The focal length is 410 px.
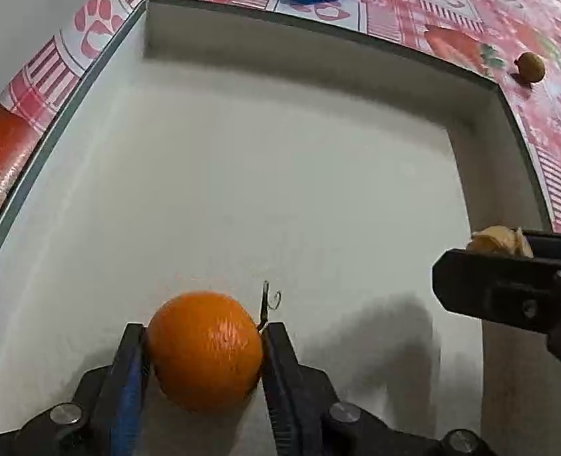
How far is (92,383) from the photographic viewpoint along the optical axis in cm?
8.5

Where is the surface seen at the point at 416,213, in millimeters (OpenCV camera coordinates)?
(63, -7, 181)

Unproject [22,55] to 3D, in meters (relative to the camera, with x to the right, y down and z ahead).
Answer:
(-0.751, -0.534, 0.973)

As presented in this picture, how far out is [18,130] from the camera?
0.481 ft

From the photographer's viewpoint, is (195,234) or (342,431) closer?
(342,431)

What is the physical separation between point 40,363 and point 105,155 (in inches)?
3.72

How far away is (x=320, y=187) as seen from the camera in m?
0.178

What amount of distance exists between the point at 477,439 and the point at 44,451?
86 millimetres

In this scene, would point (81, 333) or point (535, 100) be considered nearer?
point (81, 333)

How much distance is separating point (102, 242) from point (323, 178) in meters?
0.098

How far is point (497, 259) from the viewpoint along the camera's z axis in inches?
3.98

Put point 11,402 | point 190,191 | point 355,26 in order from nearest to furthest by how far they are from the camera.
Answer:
point 11,402 < point 190,191 < point 355,26

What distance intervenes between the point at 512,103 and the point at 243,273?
0.247m

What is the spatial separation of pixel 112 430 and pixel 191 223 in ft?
0.319

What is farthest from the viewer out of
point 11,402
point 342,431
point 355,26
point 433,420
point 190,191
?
point 355,26

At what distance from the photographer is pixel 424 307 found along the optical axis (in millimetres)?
156

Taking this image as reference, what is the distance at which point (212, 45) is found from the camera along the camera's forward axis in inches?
8.12

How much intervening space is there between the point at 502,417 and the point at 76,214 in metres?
0.193

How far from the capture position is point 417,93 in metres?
0.216

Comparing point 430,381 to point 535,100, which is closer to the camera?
point 430,381

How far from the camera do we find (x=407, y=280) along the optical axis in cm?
16.1

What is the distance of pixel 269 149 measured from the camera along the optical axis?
185mm

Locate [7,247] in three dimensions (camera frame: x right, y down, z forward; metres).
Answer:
(-0.084, 0.006, 0.107)
